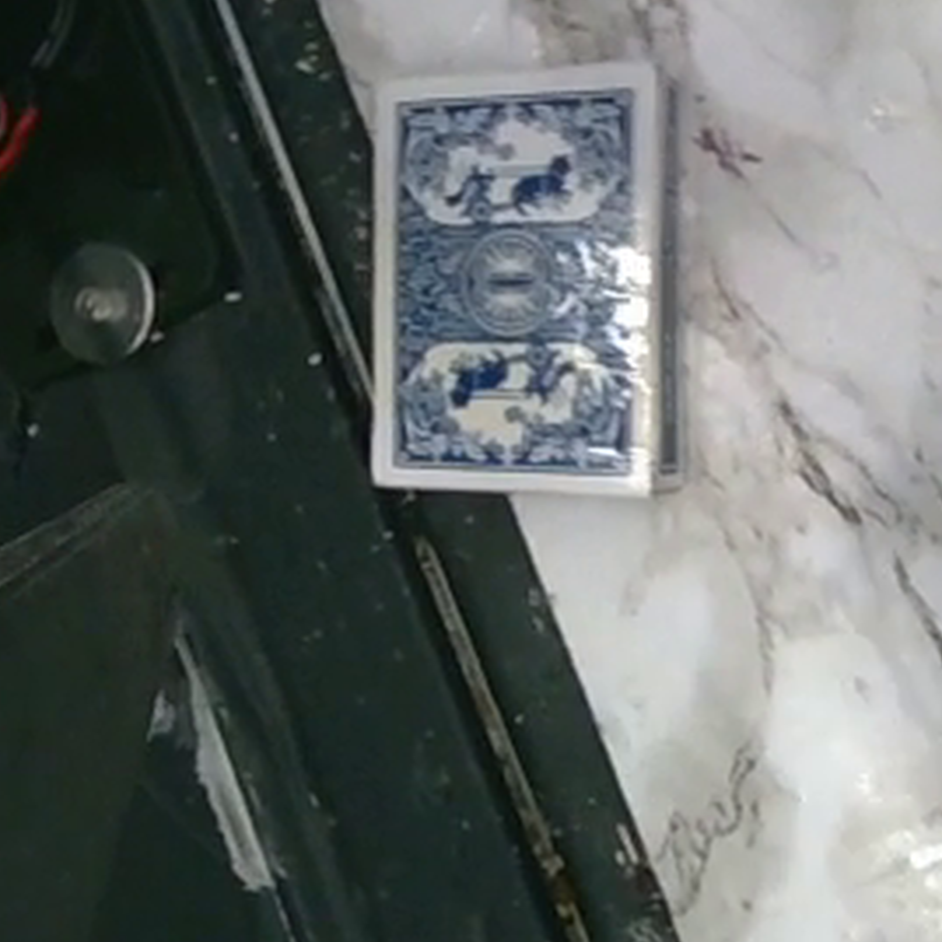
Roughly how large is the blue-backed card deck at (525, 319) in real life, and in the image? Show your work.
Actual size ≈ 8.8 cm
Opposite edges: (525, 75), (525, 488)
Apparent size = 488 - 75 = 413 px
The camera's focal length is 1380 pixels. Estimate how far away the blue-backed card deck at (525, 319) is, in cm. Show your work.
Distance = focal length · actual size / apparent size = 1380 · 8.8 / 413 = 29.4 cm
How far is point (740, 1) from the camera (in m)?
0.297
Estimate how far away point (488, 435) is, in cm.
29.3
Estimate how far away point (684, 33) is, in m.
0.301
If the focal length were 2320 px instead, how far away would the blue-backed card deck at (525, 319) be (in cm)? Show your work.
Distance = focal length · actual size / apparent size = 2320 · 8.8 / 413 = 49.4 cm
